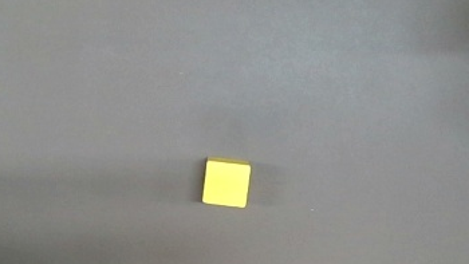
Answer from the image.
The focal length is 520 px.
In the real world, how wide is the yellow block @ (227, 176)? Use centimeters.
About 4.9 cm.
